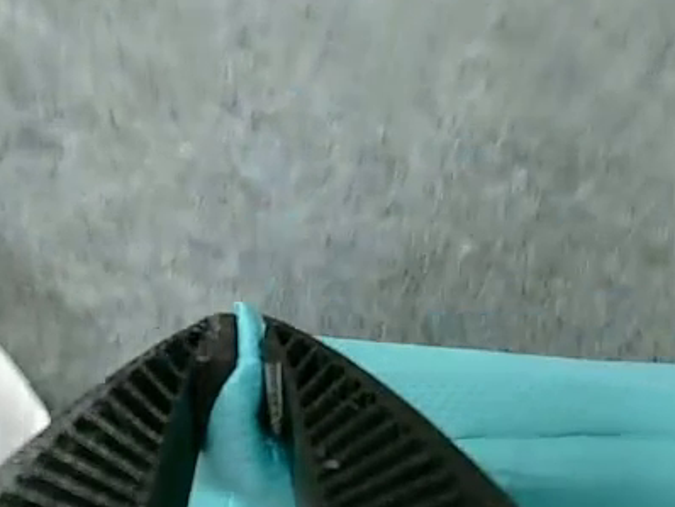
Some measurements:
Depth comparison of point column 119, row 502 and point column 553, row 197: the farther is point column 553, row 197.
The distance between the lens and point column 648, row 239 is 245 millimetres.
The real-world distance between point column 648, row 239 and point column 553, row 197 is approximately 31 millimetres.
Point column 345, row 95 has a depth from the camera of 240 millimetres.
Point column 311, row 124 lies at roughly 236 millimetres from the camera.
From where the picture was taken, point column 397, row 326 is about 226 millimetres away.
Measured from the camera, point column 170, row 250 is 222 millimetres away.
